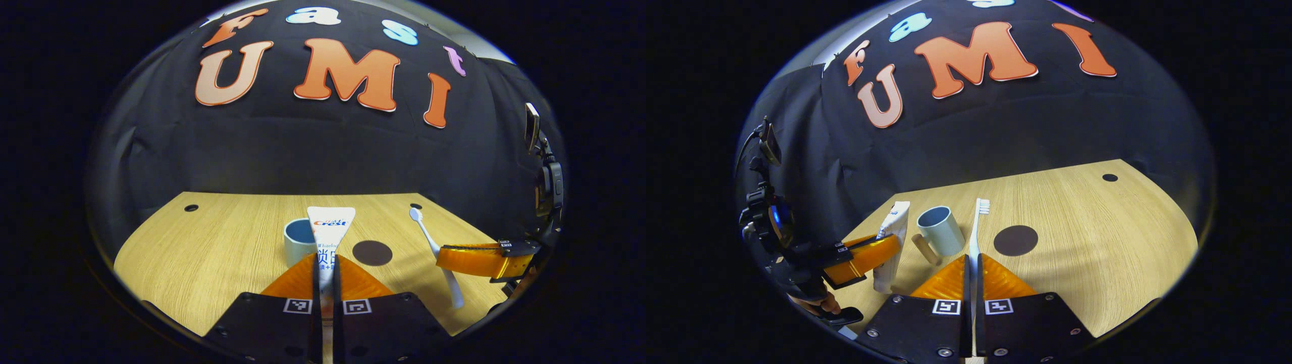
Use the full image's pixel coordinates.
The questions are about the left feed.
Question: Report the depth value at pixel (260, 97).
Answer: 45.5cm

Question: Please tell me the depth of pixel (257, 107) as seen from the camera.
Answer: 47.1cm

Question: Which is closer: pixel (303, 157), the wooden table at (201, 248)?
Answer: the wooden table at (201, 248)

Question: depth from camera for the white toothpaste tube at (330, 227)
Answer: 15.1cm

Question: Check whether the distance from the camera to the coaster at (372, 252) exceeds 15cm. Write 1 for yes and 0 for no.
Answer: 1

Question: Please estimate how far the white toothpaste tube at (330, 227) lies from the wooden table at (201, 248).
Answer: 37.9cm

